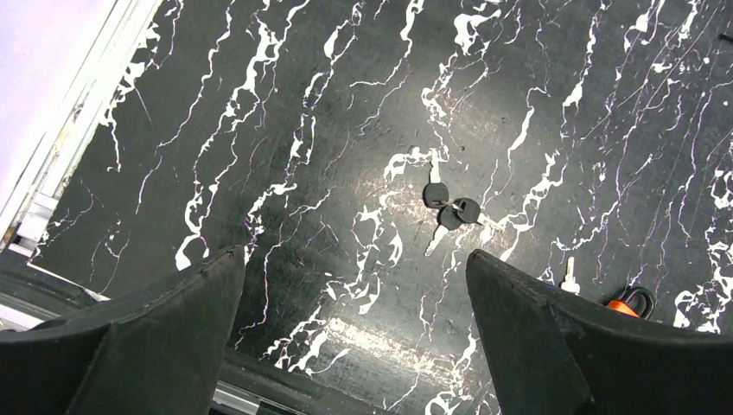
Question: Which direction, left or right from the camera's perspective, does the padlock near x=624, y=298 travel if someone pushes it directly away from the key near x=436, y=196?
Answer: right

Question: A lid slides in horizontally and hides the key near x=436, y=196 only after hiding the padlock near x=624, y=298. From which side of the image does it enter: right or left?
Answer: right

